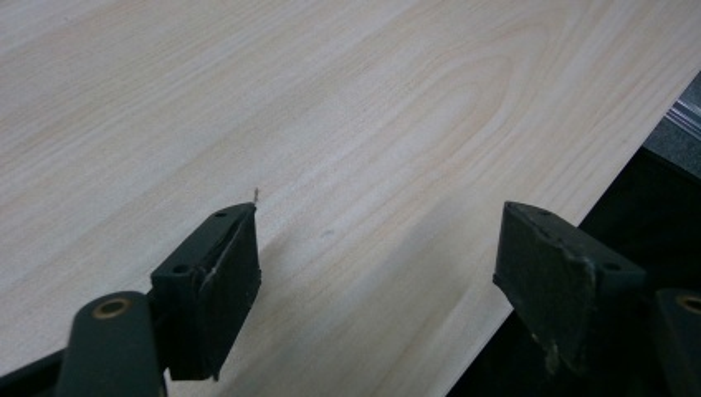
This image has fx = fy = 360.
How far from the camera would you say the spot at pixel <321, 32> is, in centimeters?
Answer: About 15.0cm
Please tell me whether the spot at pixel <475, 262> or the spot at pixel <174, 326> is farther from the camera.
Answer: The spot at pixel <475, 262>
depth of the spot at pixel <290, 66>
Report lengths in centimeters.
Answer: About 14.2cm
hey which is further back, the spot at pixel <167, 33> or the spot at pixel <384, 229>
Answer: The spot at pixel <167, 33>
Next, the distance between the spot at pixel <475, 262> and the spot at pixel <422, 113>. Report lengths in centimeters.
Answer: About 6.0cm
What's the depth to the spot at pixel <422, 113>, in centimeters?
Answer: About 14.0cm
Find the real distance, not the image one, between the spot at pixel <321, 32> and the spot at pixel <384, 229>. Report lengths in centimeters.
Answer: About 8.8cm
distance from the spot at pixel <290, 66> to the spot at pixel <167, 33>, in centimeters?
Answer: About 5.2cm
